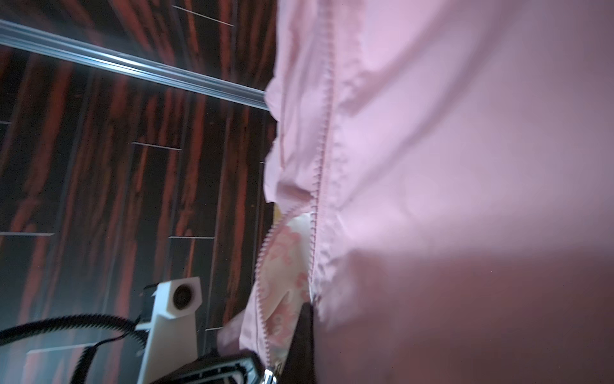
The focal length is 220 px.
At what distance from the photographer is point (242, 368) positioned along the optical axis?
15.6 cm

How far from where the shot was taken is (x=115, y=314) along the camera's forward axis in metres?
0.512

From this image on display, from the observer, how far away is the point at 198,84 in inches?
24.91

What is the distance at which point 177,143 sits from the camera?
2.004 feet

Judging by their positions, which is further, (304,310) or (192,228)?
(192,228)

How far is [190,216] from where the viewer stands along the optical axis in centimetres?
60.0

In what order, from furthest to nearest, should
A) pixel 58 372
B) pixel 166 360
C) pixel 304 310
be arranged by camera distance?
pixel 58 372 > pixel 166 360 > pixel 304 310

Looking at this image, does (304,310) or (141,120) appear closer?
(304,310)

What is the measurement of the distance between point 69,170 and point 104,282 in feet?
0.865

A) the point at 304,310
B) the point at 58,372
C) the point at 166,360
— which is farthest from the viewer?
the point at 58,372

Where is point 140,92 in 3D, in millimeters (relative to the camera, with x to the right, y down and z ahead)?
(-476, -254, 591)

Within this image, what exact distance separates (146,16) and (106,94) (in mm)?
249

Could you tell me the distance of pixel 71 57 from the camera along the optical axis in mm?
536

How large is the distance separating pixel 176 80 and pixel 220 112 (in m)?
0.136

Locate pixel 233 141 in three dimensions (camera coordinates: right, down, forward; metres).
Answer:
(-0.250, -0.143, 0.673)

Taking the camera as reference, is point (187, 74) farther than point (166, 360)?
Yes

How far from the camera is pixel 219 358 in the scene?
0.550 ft

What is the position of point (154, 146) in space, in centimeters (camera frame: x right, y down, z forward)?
(-43.5, -11.2, 58.7)

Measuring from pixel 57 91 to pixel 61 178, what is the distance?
20.1 centimetres

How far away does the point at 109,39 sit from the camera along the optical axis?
511 millimetres

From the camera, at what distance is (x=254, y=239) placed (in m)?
0.660

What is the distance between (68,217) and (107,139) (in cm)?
19.3

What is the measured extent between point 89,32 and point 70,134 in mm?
228
